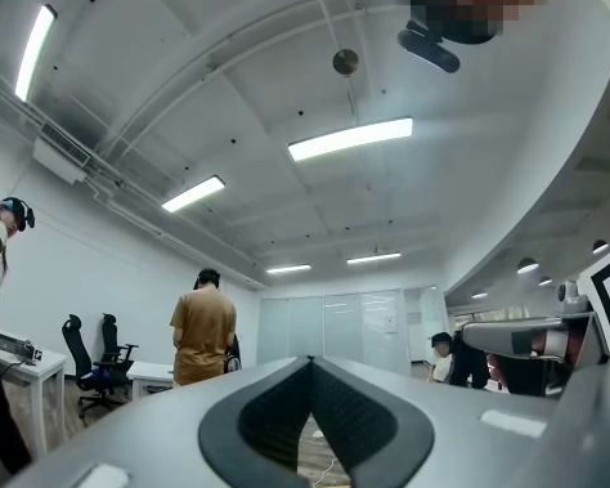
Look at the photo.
The straight-line distance between pixel (291, 330) and the tan shirt at pixel (203, 334) is 12.4 feet.
The straight-line distance between pixel (144, 193) and pixel (359, 335) is 15.4 feet.
The straight-line distance between pixel (335, 295) and pixel (449, 205) is 10.2 feet.
The straight-line distance between pixel (178, 340) and pixel (372, 278) is 13.5 feet.
In this image, the depth of the tan shirt at pixel (203, 334) is roughly 3.5 feet.
The camera's distance to pixel (335, 295) is greater than its distance to pixel (449, 205) by 4.4 feet.
